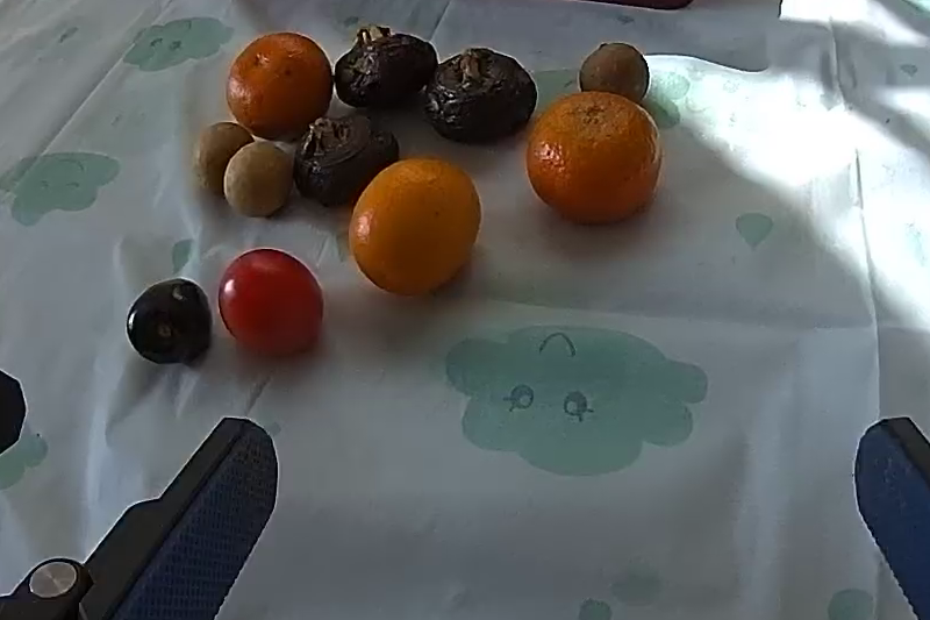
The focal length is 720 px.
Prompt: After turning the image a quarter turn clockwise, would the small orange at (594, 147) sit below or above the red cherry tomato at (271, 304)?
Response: below

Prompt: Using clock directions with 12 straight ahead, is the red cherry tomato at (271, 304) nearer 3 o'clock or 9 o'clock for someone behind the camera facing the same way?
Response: 9 o'clock

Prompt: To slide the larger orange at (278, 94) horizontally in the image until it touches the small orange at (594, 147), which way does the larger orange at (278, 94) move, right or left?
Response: right

